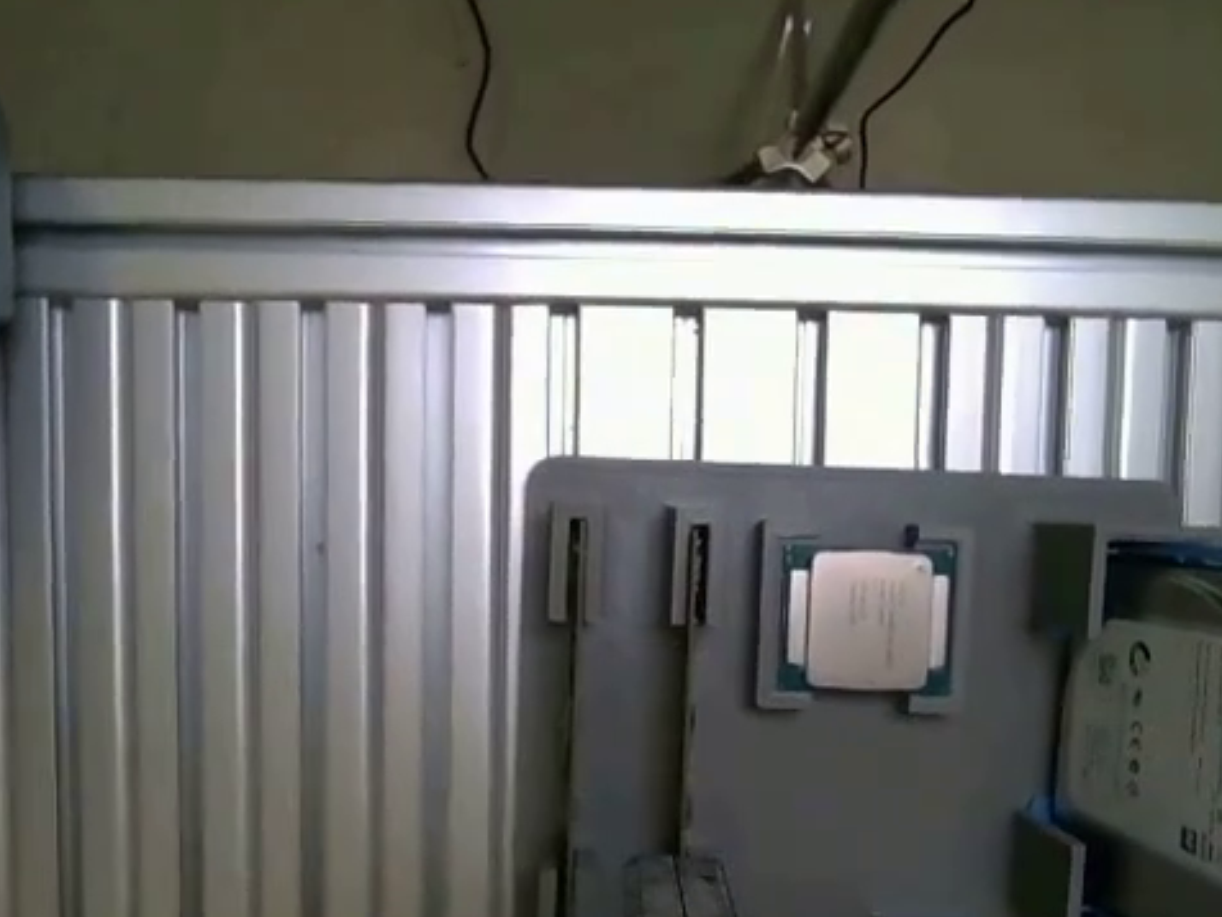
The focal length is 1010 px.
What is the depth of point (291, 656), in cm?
32.8
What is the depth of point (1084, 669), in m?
0.304
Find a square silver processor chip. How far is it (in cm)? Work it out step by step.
Location: (874, 635)
Edges: (865, 550), (865, 689)
Span in pixels = 689 − 550 = 139 px
Actual span ≈ 4.2 cm
Depth = focal length × actual span ÷ span in pixels = 1010 × 4.2 ÷ 139 = 30.5 cm
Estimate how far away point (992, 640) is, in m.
0.320
